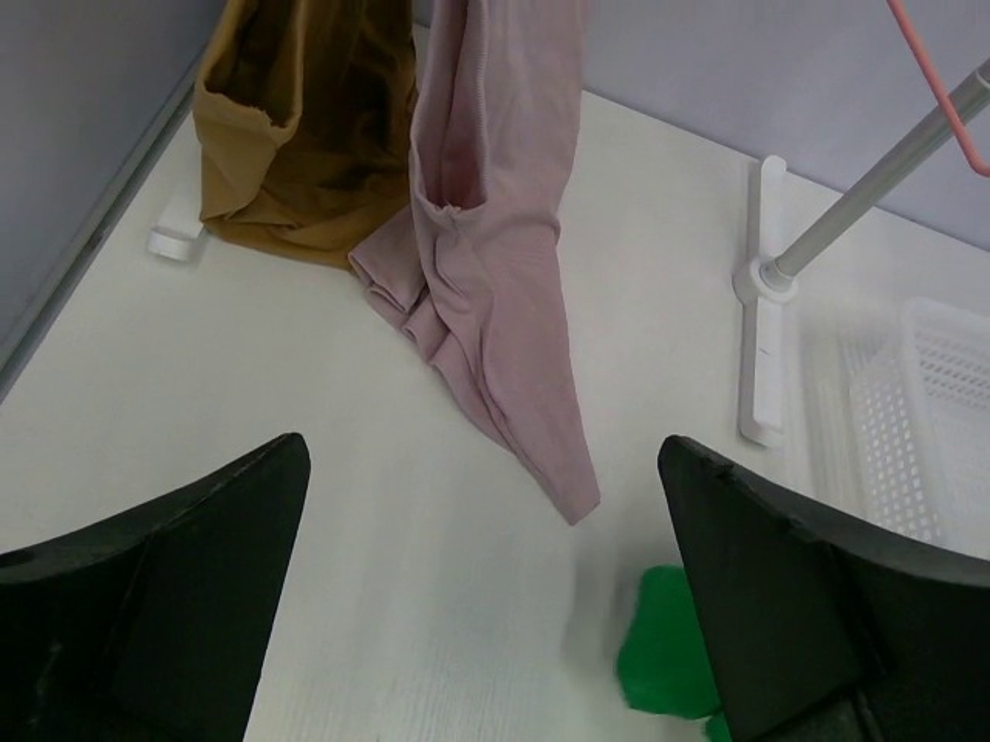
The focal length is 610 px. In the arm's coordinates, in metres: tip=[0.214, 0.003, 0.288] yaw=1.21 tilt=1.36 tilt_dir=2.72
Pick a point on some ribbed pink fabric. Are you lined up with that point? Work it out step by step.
Ribbed pink fabric: pixel (461, 271)
Spot straight below the gripper: (372, 598)
Gap right in the picture ≈ 0.036 m
Gap up in the picture ≈ 0.223 m
Picture right, in the arm's axes = (cos(yaw), sin(yaw)) = (cos(1.21), sin(1.21)) = (0.353, 0.936)
Picture up, in the arm's axes = (-sin(yaw), cos(yaw)) = (-0.936, 0.353)
Move = gap right × picture right + gap up × picture up = 0.036 × (0.353, 0.936) + 0.223 × (-0.936, 0.353) = (-0.196, 0.112) m
Target = tip + move = (0.214, 0.003) + (-0.196, 0.112) = (0.018, 0.115) m
Distance to move = √((-0.196)² + 0.112²) = 0.226 m
Lined up (within 0.02 m)? 0.226 ≥ 0.02, so no
